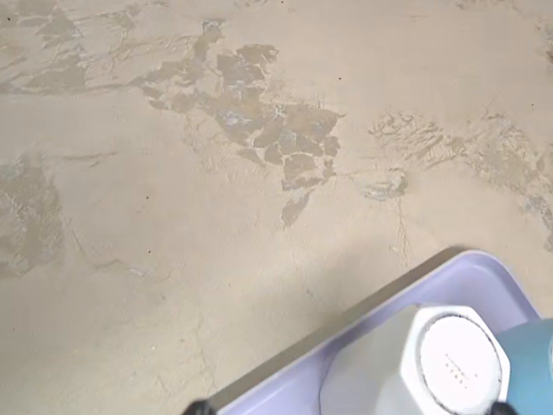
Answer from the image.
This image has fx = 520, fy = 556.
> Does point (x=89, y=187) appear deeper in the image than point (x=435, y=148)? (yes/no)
No
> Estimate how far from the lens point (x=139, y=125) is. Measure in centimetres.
41.9 centimetres
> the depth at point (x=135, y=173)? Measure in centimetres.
40.0 centimetres
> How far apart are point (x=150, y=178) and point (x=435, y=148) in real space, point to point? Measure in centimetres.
24.9 centimetres
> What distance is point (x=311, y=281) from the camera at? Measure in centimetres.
38.9 centimetres
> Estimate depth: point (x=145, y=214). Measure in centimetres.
38.8 centimetres
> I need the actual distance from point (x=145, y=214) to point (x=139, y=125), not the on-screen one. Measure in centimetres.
7.2 centimetres
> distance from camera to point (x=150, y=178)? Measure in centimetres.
40.1 centimetres
